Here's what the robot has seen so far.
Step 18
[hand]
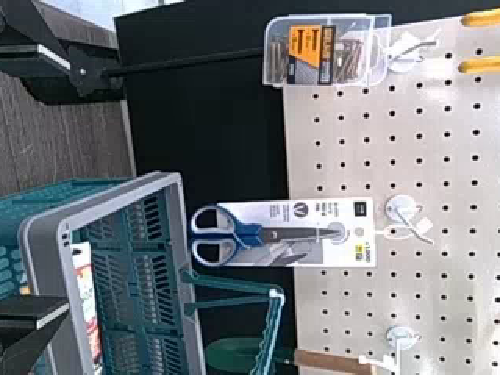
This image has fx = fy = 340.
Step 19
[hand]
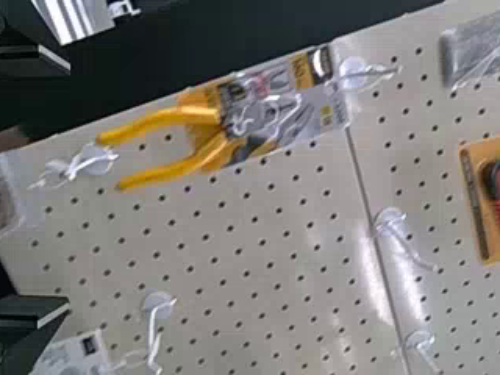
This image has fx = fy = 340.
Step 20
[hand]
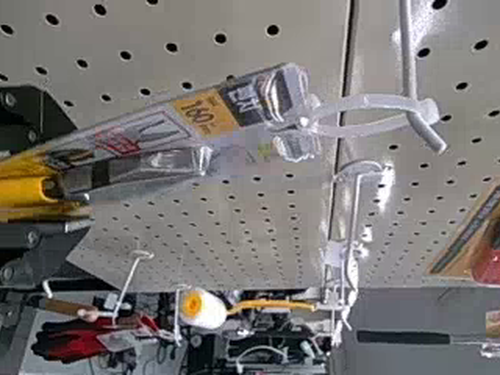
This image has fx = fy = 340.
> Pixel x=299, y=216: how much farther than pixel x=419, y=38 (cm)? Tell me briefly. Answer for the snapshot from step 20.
Roughly 18.7 centimetres.
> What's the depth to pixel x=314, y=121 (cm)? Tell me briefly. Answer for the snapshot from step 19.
Around 29.3 centimetres.
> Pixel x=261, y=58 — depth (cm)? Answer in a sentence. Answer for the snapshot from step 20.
I'd say 20.3 centimetres.
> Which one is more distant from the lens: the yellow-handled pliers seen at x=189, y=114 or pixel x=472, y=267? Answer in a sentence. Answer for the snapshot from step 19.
Pixel x=472, y=267 is the farther one.
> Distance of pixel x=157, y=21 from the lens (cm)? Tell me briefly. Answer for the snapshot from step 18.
Roughly 48.2 centimetres from the viewpoint.
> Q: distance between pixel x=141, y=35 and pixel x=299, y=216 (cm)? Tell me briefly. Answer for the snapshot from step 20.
Around 25.2 centimetres.
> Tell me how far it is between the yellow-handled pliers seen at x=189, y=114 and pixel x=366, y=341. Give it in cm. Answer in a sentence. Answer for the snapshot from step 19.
The distance is about 36.4 centimetres.
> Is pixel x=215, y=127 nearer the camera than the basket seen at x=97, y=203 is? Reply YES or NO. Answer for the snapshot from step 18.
NO.
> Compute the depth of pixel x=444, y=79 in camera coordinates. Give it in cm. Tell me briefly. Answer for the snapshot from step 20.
Depth: 21.5 centimetres.
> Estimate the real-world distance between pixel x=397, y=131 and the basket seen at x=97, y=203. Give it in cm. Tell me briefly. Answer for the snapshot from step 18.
Estimated: 34.4 centimetres.
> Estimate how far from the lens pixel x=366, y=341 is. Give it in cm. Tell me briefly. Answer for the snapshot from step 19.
Estimated at 43.8 centimetres.
